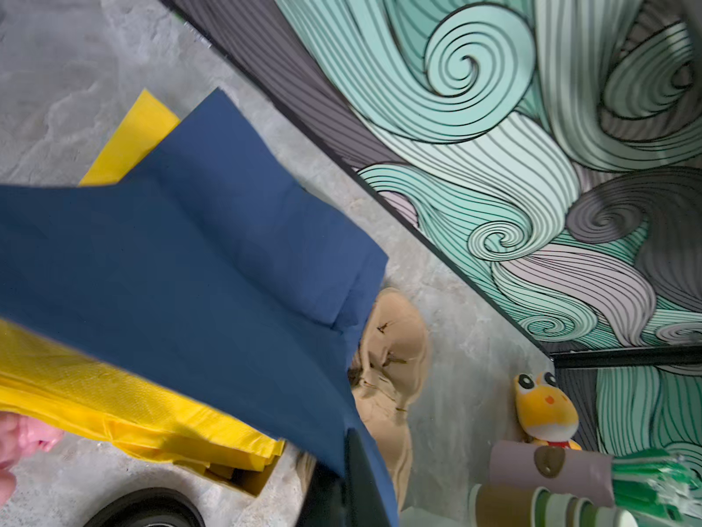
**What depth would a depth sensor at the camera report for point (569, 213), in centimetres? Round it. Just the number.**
49

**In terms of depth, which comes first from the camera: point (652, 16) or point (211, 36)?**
point (652, 16)

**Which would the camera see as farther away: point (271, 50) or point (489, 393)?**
point (489, 393)

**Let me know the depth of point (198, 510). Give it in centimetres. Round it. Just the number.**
21

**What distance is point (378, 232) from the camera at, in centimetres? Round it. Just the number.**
47

